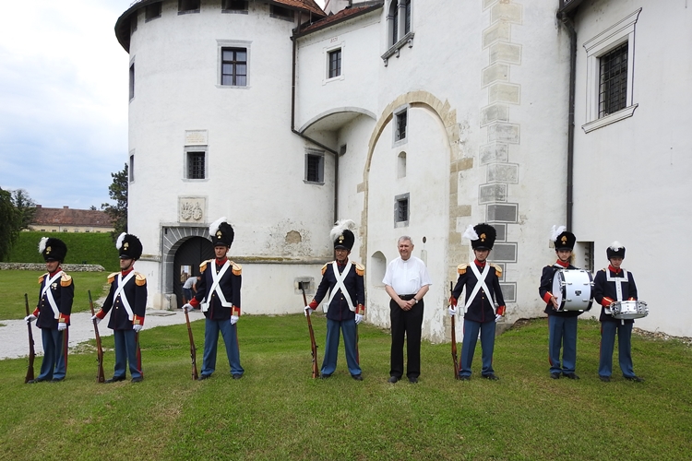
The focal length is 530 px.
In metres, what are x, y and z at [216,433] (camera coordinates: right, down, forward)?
(-1.24, 1.94, 5.06)

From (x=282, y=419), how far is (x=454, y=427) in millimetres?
1704

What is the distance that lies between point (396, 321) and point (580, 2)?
27.8ft

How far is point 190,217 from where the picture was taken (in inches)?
741

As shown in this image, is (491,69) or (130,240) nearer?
(130,240)

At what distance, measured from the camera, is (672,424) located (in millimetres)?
5215

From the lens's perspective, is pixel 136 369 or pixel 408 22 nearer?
pixel 136 369

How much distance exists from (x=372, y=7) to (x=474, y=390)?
1354cm

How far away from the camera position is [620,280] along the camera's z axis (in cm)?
646

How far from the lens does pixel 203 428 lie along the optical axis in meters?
5.18

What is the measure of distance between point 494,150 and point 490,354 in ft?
17.8

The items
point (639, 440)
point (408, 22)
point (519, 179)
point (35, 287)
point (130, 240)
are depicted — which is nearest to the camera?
point (639, 440)

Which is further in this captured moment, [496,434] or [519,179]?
[519,179]

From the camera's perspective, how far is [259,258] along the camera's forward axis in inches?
744

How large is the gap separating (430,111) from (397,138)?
1992 millimetres

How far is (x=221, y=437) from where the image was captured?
500cm

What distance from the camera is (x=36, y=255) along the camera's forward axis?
41.8 meters

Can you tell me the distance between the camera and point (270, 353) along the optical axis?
9867 millimetres

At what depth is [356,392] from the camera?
6125 millimetres

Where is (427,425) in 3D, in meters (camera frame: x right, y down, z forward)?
(0.80, 1.90, 5.16)

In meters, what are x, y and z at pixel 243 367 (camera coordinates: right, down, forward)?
(-1.46, 1.95, 7.54)

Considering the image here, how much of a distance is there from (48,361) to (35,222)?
8068 centimetres

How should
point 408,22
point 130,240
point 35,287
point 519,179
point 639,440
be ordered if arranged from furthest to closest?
point 35,287 → point 408,22 → point 519,179 → point 130,240 → point 639,440
